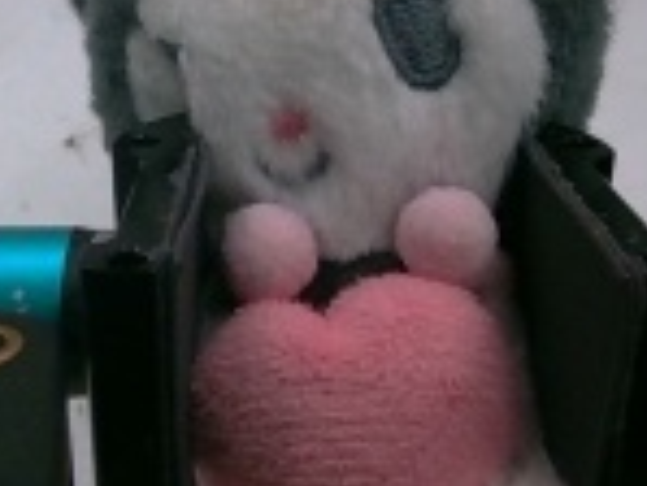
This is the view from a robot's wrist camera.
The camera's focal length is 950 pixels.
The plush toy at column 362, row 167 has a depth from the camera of 9.1 cm.
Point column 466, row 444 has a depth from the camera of 8.3 cm.
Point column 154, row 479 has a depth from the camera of 7.9 cm.
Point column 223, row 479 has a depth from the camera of 8.4 cm.
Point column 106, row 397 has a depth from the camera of 7.6 cm.
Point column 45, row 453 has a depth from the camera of 5.9 cm.
